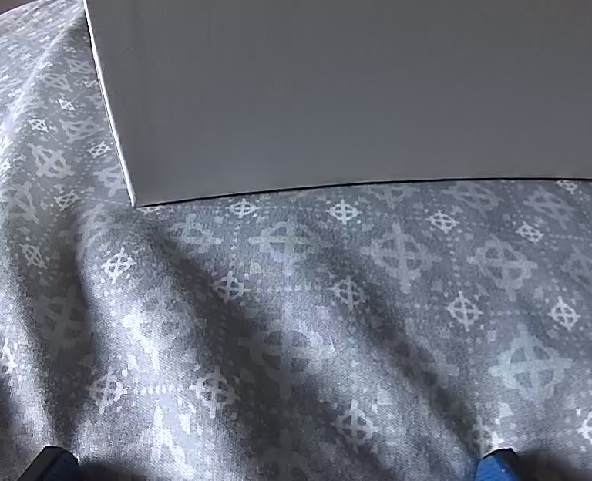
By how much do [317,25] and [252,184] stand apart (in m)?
0.060

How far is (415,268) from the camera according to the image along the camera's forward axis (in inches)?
5.58

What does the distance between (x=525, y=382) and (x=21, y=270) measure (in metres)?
0.159

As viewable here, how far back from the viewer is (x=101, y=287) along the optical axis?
0.438 ft

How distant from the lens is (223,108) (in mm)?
140

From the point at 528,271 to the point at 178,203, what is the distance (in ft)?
0.400

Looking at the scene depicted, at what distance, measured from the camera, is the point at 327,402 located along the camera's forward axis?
0.111 m

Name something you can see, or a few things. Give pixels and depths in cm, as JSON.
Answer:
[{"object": "white box", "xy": [404, 35], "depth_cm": 13.1}, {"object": "grey patterned bedspread", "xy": [358, 343], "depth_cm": 12.3}]

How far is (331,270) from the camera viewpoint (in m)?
0.140

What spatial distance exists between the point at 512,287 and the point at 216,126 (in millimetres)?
106

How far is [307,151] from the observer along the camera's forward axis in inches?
6.15

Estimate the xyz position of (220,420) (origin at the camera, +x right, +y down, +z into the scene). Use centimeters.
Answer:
(-1.8, 4.3, 10.6)

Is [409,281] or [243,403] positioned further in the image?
[409,281]

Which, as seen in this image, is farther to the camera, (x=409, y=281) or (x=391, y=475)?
(x=409, y=281)

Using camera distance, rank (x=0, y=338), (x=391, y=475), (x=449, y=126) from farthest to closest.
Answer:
1. (x=449, y=126)
2. (x=0, y=338)
3. (x=391, y=475)

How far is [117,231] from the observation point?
0.150 meters

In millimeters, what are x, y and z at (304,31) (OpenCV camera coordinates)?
(3, -61, 127)

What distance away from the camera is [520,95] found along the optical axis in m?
0.148
